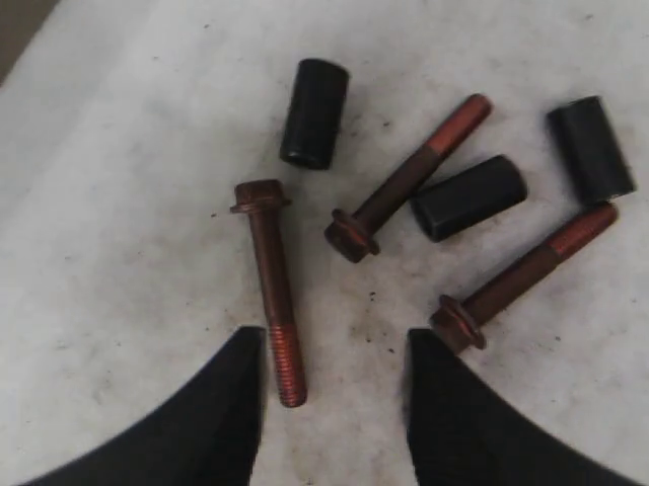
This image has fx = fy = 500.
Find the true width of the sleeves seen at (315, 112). 17 millimeters
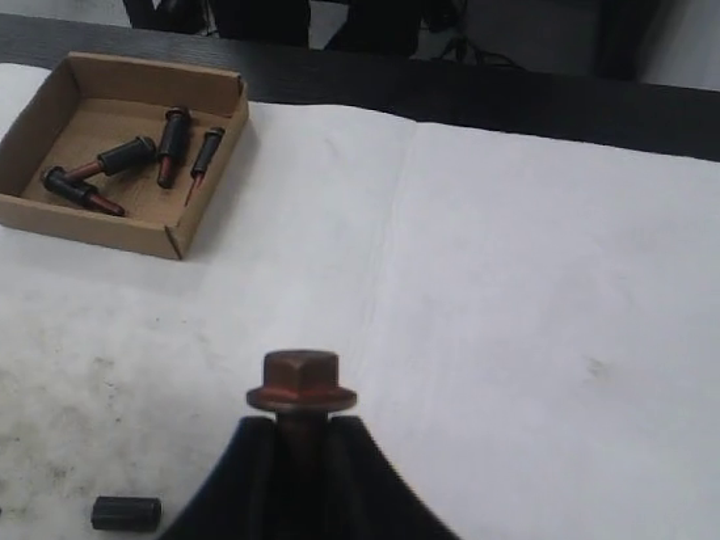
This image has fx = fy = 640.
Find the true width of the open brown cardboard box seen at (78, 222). 167 millimeters
